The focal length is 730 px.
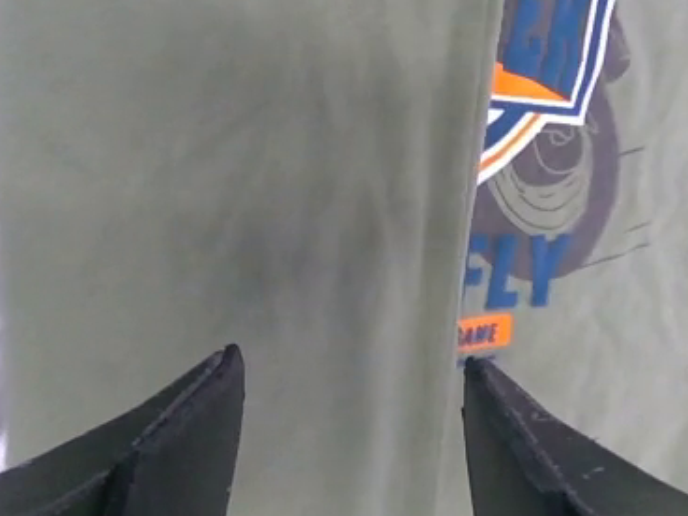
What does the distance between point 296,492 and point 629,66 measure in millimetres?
186

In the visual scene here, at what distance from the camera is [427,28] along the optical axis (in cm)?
21.7

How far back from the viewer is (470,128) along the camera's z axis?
0.233 m

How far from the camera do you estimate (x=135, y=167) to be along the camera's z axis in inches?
7.62

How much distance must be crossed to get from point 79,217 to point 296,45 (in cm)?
7.3

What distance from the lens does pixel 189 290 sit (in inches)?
8.23

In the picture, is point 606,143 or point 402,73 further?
point 606,143

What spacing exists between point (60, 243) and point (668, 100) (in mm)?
212

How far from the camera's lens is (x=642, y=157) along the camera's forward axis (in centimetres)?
26.7

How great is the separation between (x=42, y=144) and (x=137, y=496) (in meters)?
0.123

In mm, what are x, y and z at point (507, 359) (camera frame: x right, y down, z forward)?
(61, 38, 268)

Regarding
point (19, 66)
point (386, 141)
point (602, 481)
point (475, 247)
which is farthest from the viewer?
point (475, 247)

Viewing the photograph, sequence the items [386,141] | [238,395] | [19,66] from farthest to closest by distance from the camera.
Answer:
[386,141] > [19,66] > [238,395]

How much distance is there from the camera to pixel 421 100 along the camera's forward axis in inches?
8.75

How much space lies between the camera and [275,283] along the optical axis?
21.8 cm

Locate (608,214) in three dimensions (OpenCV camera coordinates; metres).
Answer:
(0.099, -0.016, 0.268)

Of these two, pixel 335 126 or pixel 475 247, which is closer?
pixel 335 126

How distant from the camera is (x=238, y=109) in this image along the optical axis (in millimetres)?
199

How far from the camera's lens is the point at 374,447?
253 mm

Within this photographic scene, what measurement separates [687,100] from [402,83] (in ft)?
0.399

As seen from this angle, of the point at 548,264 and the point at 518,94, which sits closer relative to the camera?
the point at 518,94

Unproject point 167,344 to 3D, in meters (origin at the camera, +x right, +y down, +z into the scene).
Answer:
(-0.050, 0.025, 0.211)

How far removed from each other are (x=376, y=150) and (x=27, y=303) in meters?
0.106
